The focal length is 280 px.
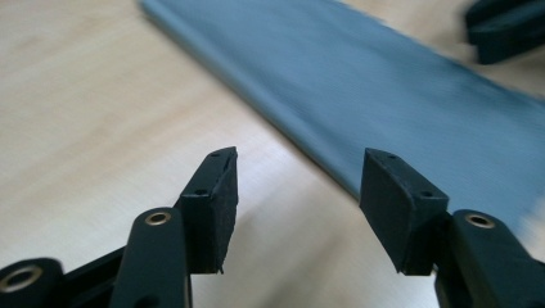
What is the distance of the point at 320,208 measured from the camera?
0.392 ft

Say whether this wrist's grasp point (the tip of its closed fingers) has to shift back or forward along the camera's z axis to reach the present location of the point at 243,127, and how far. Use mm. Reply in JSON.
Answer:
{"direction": "forward", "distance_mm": 29}

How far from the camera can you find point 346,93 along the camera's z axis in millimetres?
154

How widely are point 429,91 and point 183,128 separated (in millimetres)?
137

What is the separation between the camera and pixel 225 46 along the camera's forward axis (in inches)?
6.81

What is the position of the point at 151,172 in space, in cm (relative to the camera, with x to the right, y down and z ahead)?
(-5.5, 0.9, 12.6)

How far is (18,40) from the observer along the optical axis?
0.560 ft

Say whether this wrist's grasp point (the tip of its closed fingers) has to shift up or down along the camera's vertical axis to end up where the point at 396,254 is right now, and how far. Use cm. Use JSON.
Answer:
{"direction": "down", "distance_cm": 2.0}

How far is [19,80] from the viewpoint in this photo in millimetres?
153

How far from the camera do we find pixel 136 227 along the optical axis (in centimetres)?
6.2

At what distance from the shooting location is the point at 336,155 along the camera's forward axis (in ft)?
0.43

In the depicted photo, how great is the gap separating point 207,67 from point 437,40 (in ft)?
0.50

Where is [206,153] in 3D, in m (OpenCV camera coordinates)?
(-0.031, 0.000, 0.132)

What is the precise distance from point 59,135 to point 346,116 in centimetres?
14.3

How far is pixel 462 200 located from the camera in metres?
0.12

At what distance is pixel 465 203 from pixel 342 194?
2.16 inches

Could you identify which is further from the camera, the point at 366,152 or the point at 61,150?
the point at 61,150

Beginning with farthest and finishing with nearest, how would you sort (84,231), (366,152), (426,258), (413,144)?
(413,144), (84,231), (366,152), (426,258)

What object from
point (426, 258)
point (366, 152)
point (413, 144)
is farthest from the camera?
point (413, 144)

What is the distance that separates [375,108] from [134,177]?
12.5 centimetres

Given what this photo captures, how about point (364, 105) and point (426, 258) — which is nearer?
point (426, 258)

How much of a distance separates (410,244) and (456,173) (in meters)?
0.08

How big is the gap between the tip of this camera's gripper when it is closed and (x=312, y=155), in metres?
0.02

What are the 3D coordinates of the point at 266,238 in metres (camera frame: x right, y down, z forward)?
(-0.002, 0.034, 0.112)

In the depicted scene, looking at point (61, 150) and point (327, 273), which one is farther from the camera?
point (61, 150)

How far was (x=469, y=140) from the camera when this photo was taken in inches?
5.54

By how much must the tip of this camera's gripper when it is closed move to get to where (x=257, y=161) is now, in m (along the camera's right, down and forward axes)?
(-0.017, -0.003, 0.019)
